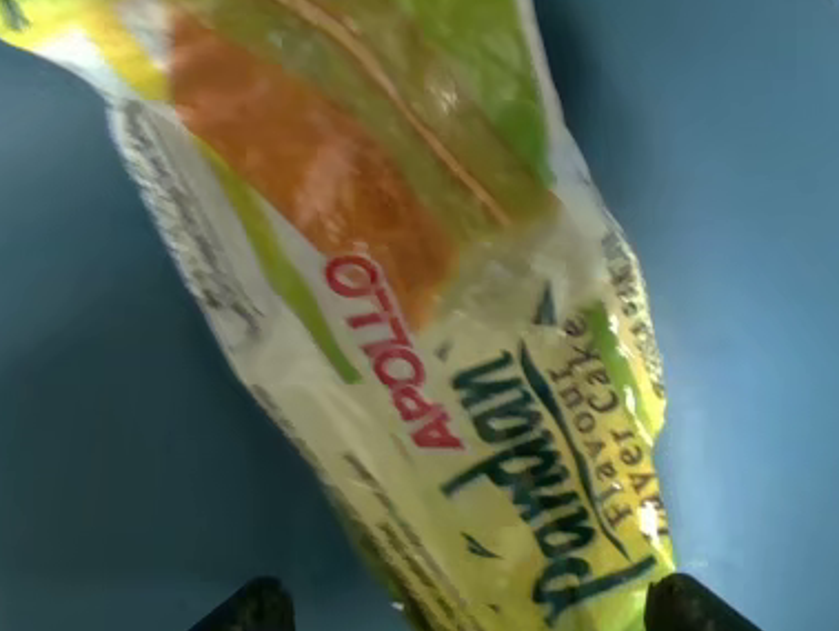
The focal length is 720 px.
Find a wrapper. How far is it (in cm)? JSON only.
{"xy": [398, 245], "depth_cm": 9.5}
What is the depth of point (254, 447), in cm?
10.5
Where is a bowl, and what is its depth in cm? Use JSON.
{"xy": [32, 483], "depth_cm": 9.5}
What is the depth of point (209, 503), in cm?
10.3
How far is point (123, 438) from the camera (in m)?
0.099
